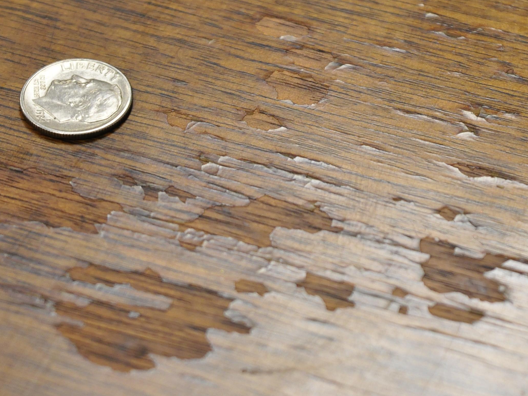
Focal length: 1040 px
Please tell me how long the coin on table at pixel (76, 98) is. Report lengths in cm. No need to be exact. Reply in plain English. The true length of the coin on table at pixel (76, 98), not its pixel size, is 2 cm.
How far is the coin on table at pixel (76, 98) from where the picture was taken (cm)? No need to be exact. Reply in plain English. Relative to the camera, the coin on table at pixel (76, 98) sits at a depth of 17 cm.
